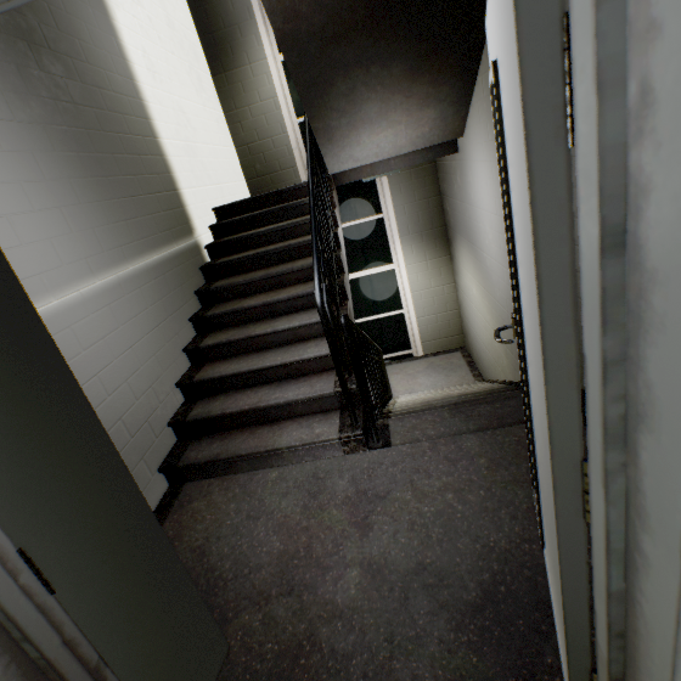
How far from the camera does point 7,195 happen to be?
2.05m

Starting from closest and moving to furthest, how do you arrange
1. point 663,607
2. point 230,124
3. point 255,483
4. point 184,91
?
point 663,607
point 255,483
point 184,91
point 230,124

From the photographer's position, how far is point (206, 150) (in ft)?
15.9

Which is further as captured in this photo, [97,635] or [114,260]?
[114,260]

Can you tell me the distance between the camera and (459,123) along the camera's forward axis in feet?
12.7

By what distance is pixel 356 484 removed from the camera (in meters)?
2.44

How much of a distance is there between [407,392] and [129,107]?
16.8 feet

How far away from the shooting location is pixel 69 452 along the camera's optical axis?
1184mm

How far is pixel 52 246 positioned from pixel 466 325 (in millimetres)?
5798

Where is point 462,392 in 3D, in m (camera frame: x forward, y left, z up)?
(4.20, -1.30, -0.54)

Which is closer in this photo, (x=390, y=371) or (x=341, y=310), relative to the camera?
(x=341, y=310)

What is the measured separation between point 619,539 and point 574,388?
0.28 m

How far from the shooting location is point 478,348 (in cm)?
602

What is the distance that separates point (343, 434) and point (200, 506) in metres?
1.06

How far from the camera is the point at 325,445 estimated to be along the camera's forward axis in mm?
2687

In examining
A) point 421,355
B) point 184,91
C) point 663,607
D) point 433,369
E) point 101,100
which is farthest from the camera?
point 421,355

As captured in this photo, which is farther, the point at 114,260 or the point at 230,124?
the point at 230,124

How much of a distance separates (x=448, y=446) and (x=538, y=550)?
31.2 inches

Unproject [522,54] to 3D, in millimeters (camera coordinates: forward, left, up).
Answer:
(543, -261, 412)

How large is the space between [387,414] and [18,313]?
2.94 metres

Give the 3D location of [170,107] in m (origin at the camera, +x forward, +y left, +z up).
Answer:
(4.13, 1.86, 2.55)

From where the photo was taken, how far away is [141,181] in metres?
3.31

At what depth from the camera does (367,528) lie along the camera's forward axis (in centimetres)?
214
